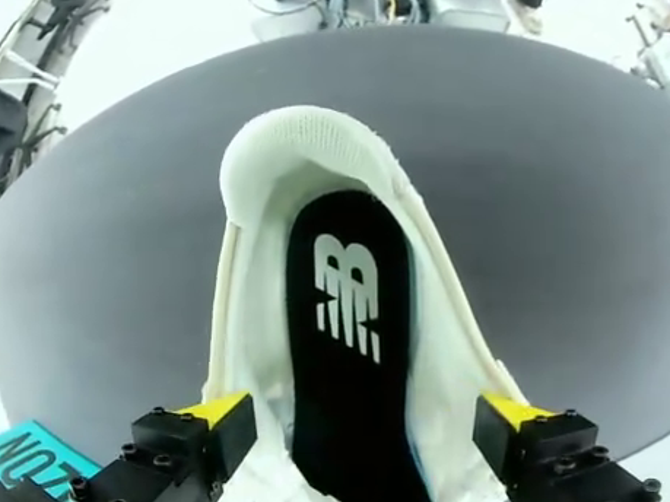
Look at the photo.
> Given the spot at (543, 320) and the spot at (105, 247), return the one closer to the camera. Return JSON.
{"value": "spot at (543, 320)"}
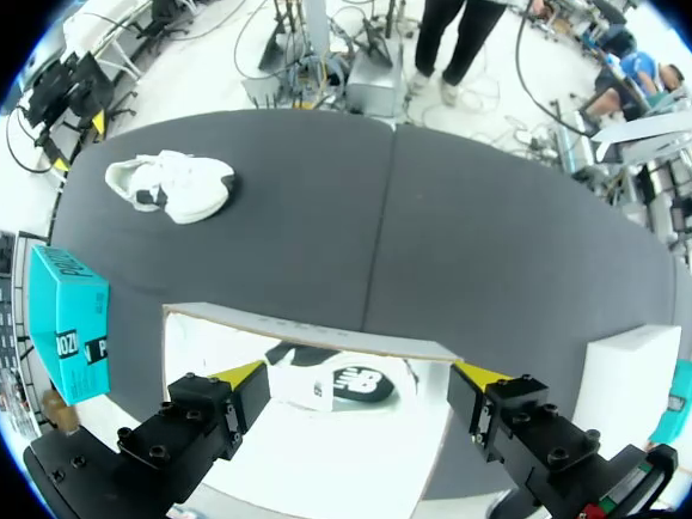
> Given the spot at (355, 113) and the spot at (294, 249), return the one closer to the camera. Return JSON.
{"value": "spot at (294, 249)"}
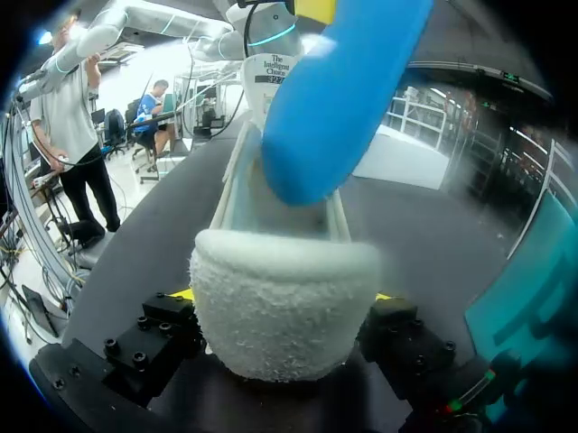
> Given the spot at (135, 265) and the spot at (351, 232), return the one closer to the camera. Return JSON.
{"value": "spot at (135, 265)"}
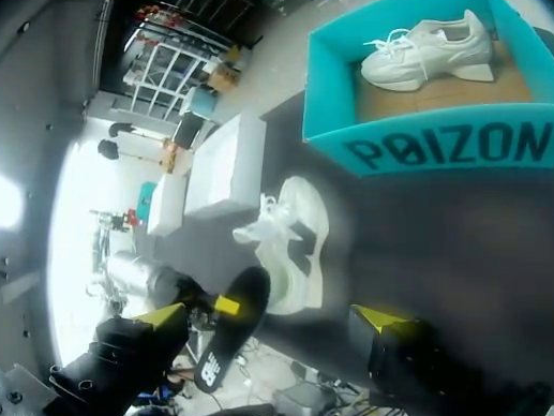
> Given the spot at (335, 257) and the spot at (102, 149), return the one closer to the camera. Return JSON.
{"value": "spot at (335, 257)"}
